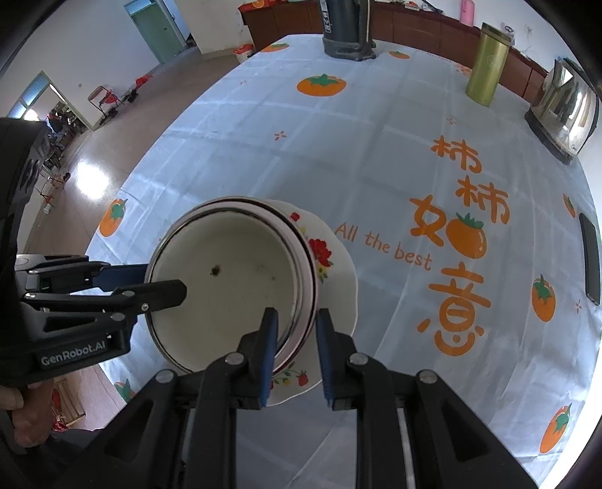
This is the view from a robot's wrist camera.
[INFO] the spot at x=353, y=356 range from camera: 0.08 metres
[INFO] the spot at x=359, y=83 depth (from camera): 0.32 metres
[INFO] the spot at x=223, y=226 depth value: 0.15 metres
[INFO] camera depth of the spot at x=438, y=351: 0.17 metres
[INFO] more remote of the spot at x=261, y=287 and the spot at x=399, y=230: the spot at x=399, y=230
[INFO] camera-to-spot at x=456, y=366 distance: 0.16 metres
